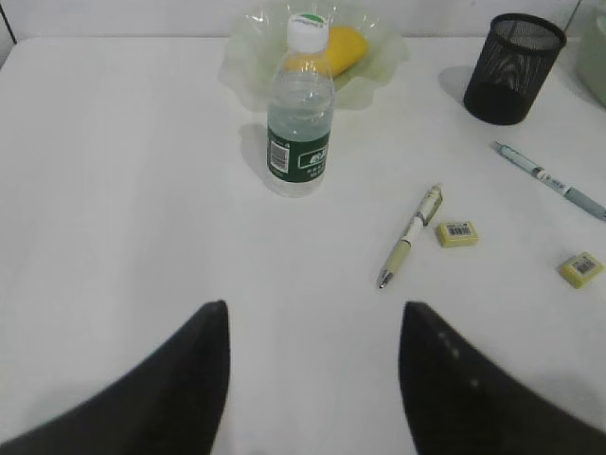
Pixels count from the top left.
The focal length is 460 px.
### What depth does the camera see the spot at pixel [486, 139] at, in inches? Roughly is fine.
21 inches

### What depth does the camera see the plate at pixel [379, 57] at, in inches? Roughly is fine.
23 inches

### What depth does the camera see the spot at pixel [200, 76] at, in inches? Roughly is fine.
23 inches

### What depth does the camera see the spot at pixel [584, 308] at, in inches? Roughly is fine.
16 inches

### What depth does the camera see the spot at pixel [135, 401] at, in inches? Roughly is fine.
3 inches

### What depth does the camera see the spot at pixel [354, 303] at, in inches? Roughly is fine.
15 inches

